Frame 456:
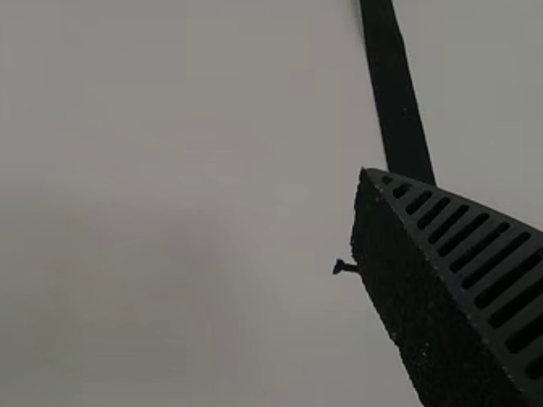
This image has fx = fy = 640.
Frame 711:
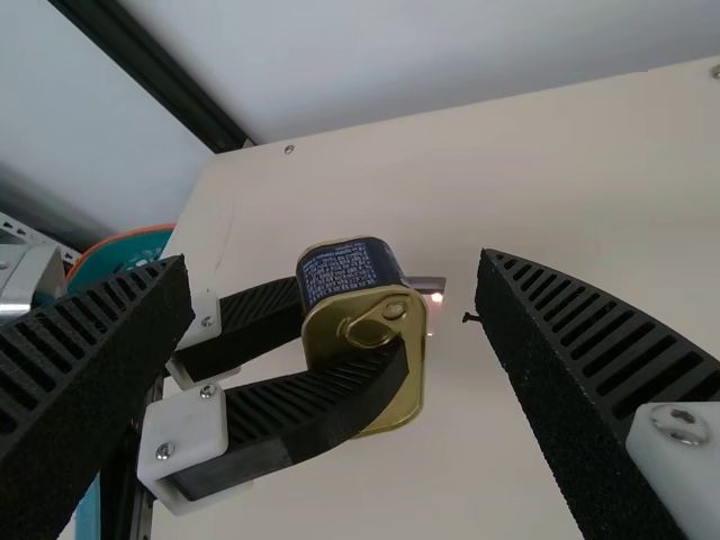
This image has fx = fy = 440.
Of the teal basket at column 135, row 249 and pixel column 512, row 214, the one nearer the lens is pixel column 512, row 214.
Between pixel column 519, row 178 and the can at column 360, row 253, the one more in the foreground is the can at column 360, row 253.
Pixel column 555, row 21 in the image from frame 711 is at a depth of 40.3 cm.
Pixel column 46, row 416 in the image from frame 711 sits 6.8 cm from the camera.
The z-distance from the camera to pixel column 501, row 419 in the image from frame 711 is 29.7 cm.
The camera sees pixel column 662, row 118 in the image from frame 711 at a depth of 34.0 cm.
